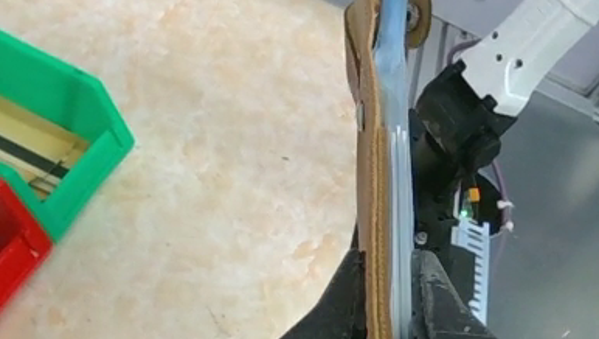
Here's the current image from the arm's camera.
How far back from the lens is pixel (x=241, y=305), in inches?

22.5 in

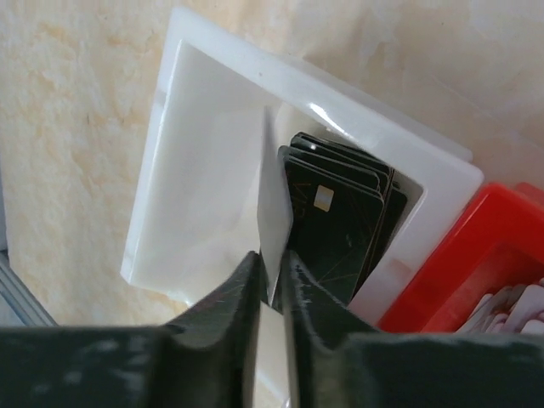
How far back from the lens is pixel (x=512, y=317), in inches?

5.4 in

